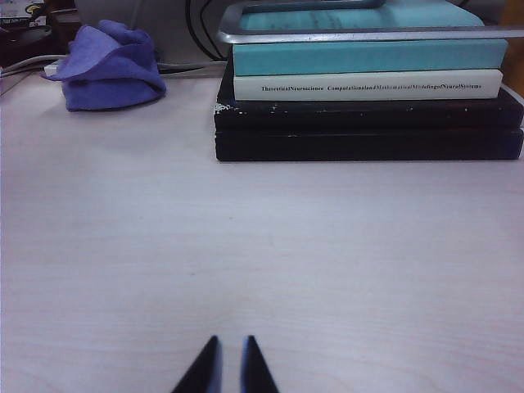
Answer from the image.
Work out how far the rag is from the camera's viewpoint.

17.4 in

how far is the rag off the gripper centerline, left or right?

7.2 in left

